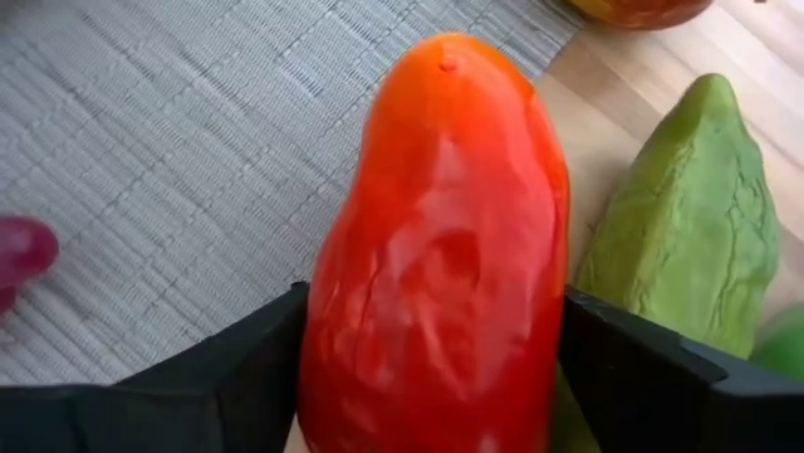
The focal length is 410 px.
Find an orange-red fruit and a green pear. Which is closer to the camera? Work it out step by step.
Orange-red fruit: pixel (439, 252), depth: about 7.5 cm
Green pear: pixel (685, 239), depth: about 10.6 cm
Comparison: 7.5 < 10.6
Answer: orange-red fruit
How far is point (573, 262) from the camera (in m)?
0.138
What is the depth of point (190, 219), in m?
0.124
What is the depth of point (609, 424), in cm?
8.1
